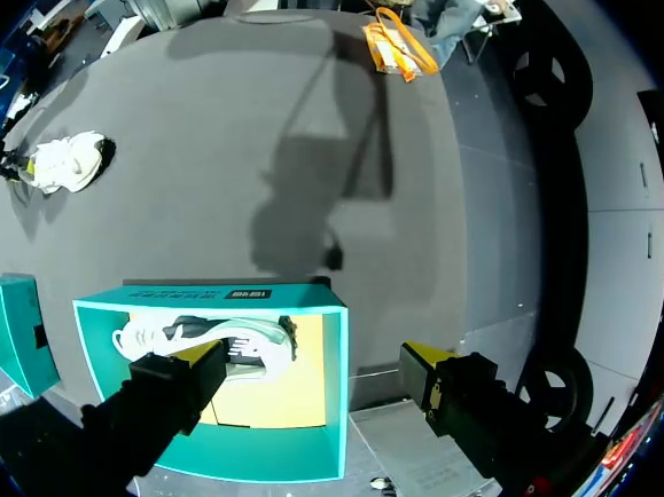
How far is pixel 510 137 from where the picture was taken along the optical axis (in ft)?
4.493

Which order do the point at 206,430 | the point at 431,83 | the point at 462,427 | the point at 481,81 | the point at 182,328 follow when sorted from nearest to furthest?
1. the point at 462,427
2. the point at 182,328
3. the point at 206,430
4. the point at 431,83
5. the point at 481,81

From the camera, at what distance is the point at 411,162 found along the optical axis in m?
0.399

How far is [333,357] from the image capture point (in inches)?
11.58

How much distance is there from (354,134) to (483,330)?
158.8 cm

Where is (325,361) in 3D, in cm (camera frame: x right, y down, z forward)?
(-1.0, 18.2, 36.1)

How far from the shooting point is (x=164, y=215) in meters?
0.331

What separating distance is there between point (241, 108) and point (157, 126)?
16.7 cm

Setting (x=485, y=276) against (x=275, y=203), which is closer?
(x=275, y=203)

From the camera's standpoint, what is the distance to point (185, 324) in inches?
10.80

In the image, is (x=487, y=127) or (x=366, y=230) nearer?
(x=366, y=230)

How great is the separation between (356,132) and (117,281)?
50.9 centimetres

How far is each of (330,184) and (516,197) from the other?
1.717m

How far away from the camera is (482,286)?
52.64 inches

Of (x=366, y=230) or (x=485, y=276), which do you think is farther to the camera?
(x=485, y=276)

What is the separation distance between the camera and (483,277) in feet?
4.381

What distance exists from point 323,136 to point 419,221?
21.6cm

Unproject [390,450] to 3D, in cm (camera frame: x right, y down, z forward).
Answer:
(9.5, 31.1, 27.0)

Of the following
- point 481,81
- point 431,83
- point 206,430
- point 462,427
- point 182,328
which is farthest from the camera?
point 481,81

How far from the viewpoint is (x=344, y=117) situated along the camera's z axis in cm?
37.7

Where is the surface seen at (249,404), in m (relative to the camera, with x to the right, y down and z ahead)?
(-0.146, 0.280, 0.351)

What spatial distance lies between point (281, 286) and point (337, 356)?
5.30 inches

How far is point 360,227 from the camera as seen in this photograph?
386 mm
